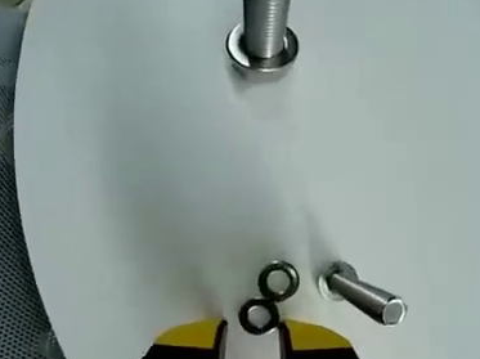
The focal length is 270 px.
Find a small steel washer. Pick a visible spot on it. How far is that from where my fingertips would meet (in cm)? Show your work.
Where the fingertips would meet: at (265, 315), depth ≈ 12.8 cm
Small steel washer: at (282, 266), depth ≈ 12.1 cm
Forward = object depth - fingertip depth = 12.1 - 12.8 = -0.7 cm
Right of the fingertips ≈ 0.7 cm
Down from the fingertips ≈ -2.7 cm
Total distance = √(forward² + right² + down²) = √((-0.7)² + 0.7² + (-2.7)²) = 2.9 cm
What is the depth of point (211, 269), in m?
0.123
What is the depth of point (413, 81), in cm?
13.1
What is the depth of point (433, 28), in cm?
13.7
